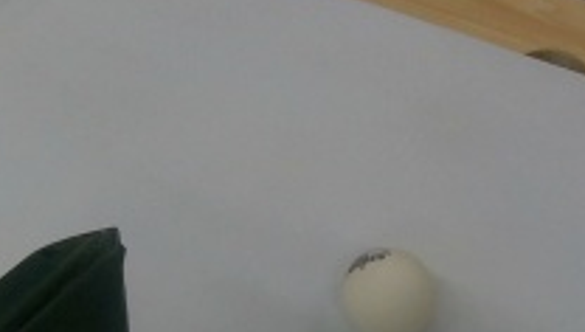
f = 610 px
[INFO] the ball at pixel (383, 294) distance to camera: 24 cm
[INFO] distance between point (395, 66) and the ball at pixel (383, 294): 17 cm
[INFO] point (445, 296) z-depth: 28 cm
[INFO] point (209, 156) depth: 34 cm
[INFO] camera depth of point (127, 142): 34 cm
